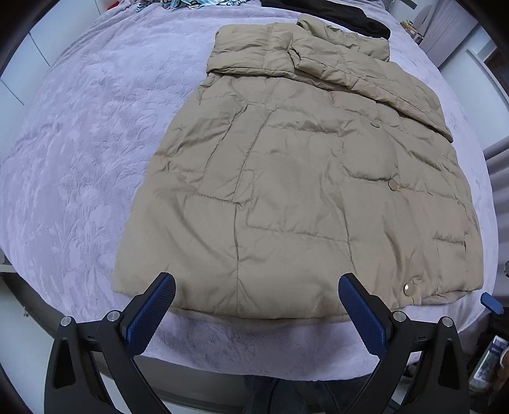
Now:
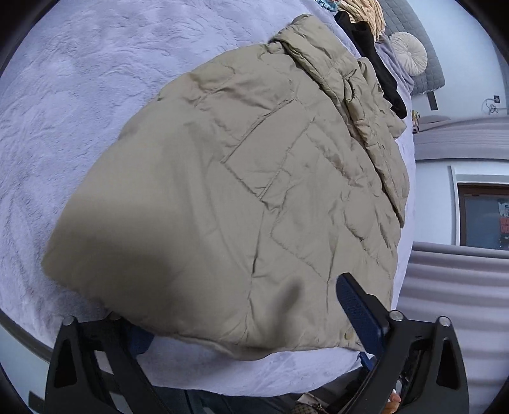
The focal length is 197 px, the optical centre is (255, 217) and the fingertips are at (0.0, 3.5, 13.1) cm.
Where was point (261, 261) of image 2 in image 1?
[241, 247]
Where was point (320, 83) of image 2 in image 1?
[263, 74]
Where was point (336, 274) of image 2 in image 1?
[357, 230]
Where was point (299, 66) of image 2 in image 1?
[239, 76]
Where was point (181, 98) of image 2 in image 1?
[156, 172]
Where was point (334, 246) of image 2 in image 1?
[341, 202]
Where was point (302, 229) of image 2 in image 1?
[277, 206]
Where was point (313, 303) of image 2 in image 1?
[323, 268]
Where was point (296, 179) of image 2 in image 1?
[260, 170]
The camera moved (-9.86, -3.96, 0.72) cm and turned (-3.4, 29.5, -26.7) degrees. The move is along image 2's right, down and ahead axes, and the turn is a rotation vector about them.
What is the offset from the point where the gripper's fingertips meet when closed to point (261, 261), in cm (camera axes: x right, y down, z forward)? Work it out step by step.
Same point in image 1: (241, 247)
Lens distortion: small
Without the rotation = (241, 247) rotated by (3.4, -29.5, 26.7) degrees = (116, 202)
Shift in x = 116 − 261 = -145 px
Pixels from centre = 116 − 255 = -139 px
Depth = (focal length × move right − pixels from centre × move ahead) ÷ shift = (197 × (-9.86) − (-139) × 0.72) ÷ (-145) = (-1942.42 − (-100.08)) ÷ (-145) = -1842.34 ÷ (-145) = 12.7 cm
Right of the camera = (x − centre x) × depth ÷ focal length = (261 − 255) × 12.7 ÷ 197 = 0.4 cm
Down from the camera = (y − centre y) × depth ÷ focal length = (261 − 217) × 12.7 ÷ 197 = 2.8 cm
From the fingertips = (right, down, depth) − fingertips = (0.4, 2.8, 12.7) − (0.0, 3.5, 13.1) = (0.4, -0.7, -0.4) cm
Is that point where the fingertips would close? yes
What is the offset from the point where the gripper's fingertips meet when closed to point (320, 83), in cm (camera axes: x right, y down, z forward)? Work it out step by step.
Same point in image 1: (263, 74)
Lens distortion: noticeable, but triangulation still works here
Without the rotation = (263, 74) rotated by (3.4, -29.5, 26.7) degrees = (232, 48)
Shift in x = 232 − 320 = -88 px
Pixels from centre = 232 − 255 = -23 px
Depth = (focal length × move right − pixels from centre × move ahead) ÷ shift = (197 × (-9.86) − (-23) × 0.72) ÷ (-88) = (-1942.42 − (-16.56)) ÷ (-88) = -1925.86 ÷ (-88) = 21.9 cm
Right of the camera ≈ 9.1 cm
Down from the camera ≈ -18.9 cm
From the fingertips = (right, down, depth) − fingertips = (9.1, -18.9, 21.9) − (0.0, 3.5, 13.1) = (9.1, -22.4, 8.8) cm
Is that point where the fingertips would close? no
